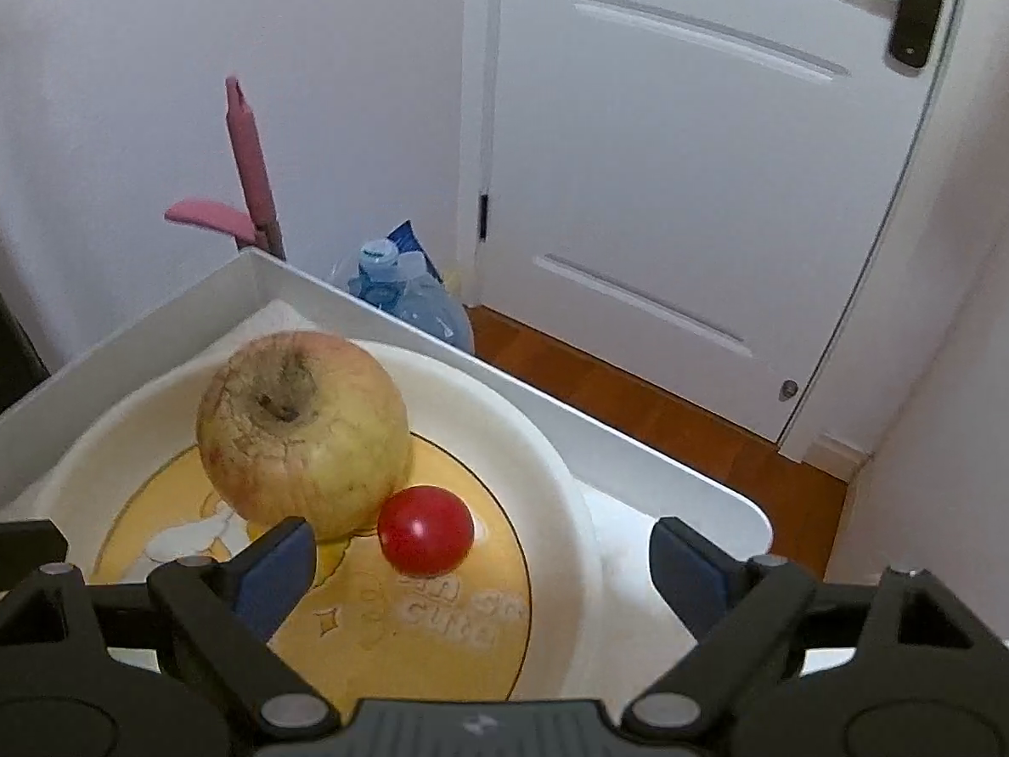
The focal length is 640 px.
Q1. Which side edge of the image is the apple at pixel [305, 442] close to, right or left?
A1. left

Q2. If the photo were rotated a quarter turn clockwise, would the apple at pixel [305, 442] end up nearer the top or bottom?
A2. top

